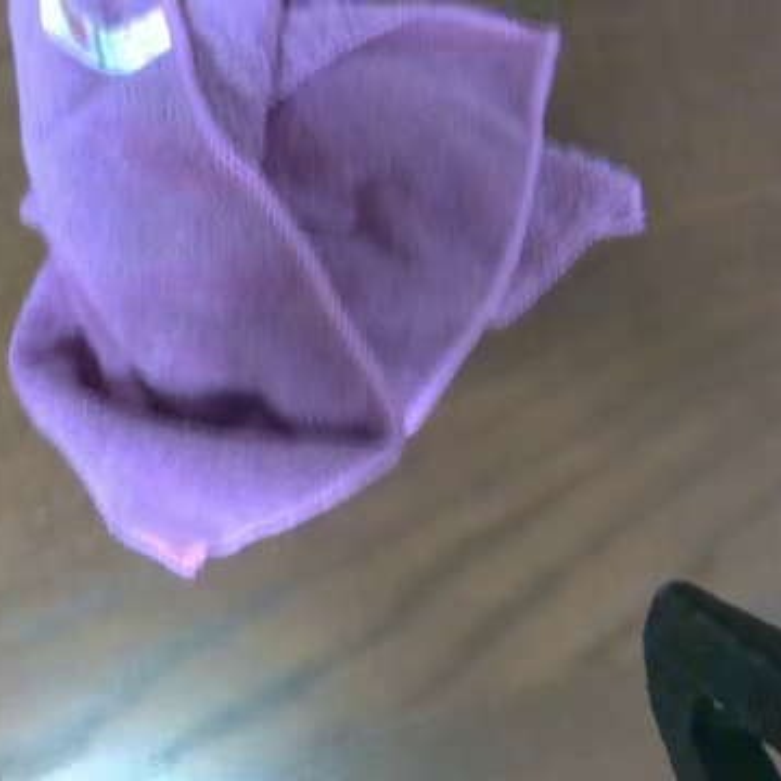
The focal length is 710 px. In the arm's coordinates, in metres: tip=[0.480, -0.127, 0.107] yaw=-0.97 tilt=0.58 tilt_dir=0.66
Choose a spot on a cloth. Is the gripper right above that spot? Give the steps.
Cloth: pixel (278, 285)
Where the gripper would land: (307, 564)
Error right in the image ≈ -0.007 m
Error up in the image ≈ 0.071 m
Image right, in the arm's axes = (cos(yaw), sin(yaw)) = (cos(-0.97), sin(-0.97)) = (0.565, -0.825)
Image up, in the arm's axes = (-sin(yaw), cos(yaw)) = (0.825, 0.565)
Move = error right × image right + error up × image up = -0.007 × (0.565, -0.825) + 0.071 × (0.825, 0.565) = (0.055, 0.046) m
New position = tip + move = (0.480, -0.127) + (0.055, 0.046) = (0.535, -0.081) m
Length of the move = √(0.055² + 0.046²) = 0.072 m
Lined up (within 0.02 m)? 0.072 ≥ 0.02, so no
